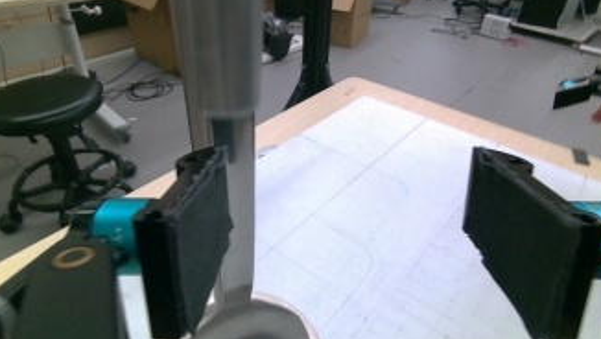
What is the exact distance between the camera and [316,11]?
55.59 inches

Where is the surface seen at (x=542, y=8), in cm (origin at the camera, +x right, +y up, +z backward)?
(197.3, 131.3, -313.4)

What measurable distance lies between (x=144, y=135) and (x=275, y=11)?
1.928 m

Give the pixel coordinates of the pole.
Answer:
(218, 72)

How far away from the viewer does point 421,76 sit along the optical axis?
2423 mm

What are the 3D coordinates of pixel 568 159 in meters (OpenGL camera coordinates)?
(0.428, 0.016, -0.625)

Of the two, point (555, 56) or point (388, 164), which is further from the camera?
point (555, 56)

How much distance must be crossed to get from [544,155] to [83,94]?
1.135 meters

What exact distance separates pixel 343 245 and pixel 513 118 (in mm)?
1930

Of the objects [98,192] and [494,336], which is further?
[98,192]

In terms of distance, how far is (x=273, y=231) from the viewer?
0.460 meters

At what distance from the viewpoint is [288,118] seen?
0.684 metres

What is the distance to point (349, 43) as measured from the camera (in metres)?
2.754

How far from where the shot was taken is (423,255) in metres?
0.439

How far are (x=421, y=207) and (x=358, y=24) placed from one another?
8.223 ft

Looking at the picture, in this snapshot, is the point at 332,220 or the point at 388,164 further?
the point at 388,164

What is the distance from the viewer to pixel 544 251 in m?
0.074

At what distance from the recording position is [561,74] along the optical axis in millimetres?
2558
